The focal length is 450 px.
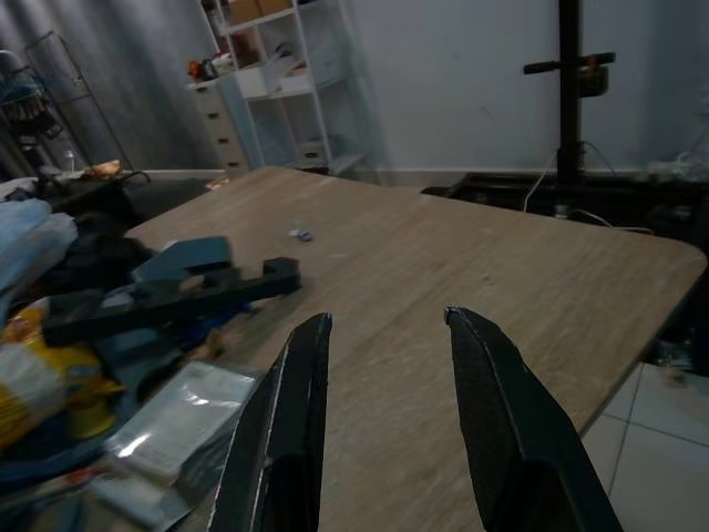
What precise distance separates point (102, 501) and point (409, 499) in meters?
0.178

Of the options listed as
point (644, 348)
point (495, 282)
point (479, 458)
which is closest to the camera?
point (479, 458)

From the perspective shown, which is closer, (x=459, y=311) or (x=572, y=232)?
(x=459, y=311)

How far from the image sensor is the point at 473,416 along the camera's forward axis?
0.088 m

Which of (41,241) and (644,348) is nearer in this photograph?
(644,348)

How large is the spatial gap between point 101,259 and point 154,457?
9.56 inches

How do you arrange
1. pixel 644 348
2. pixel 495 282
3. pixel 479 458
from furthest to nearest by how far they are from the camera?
pixel 495 282 > pixel 644 348 > pixel 479 458

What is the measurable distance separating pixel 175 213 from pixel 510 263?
56.7 centimetres

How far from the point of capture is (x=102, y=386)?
31.7 centimetres

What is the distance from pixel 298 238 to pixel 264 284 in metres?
0.130

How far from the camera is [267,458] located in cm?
6.6

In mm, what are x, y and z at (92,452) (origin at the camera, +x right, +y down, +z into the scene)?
(-166, 123, 291)

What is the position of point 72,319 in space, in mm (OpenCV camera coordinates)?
(-182, 38, 296)

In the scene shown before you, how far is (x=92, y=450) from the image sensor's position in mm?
291

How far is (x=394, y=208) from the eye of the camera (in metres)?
0.515

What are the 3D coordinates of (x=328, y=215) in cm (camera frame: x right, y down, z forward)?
(-2.9, -5.4, 54.6)

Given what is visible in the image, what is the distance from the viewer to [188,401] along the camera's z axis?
0.291 meters

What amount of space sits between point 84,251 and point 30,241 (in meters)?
0.042

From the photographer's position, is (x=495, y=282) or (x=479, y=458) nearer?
(x=479, y=458)

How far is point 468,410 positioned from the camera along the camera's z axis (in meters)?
0.092

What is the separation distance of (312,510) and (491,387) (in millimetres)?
36

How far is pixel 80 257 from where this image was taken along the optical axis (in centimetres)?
42.1

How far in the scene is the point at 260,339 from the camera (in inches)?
14.36
